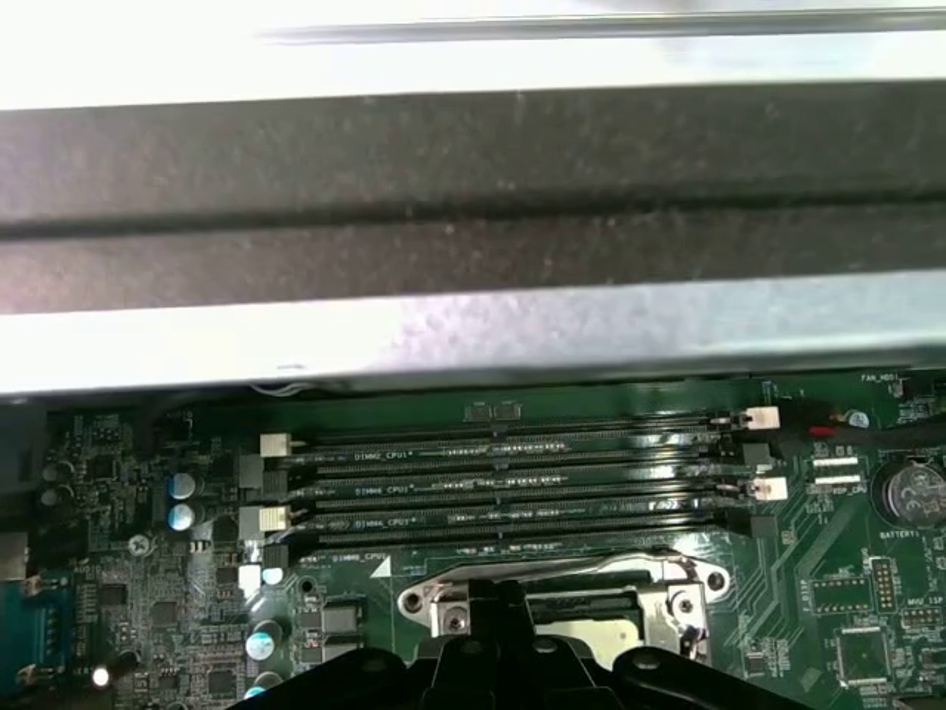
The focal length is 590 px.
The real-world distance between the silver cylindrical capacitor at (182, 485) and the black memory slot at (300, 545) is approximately four centimetres.
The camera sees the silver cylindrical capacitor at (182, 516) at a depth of seventeen centimetres.
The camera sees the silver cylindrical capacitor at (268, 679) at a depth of seventeen centimetres.
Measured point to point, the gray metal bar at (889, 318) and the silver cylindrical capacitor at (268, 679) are nineteen centimetres apart.
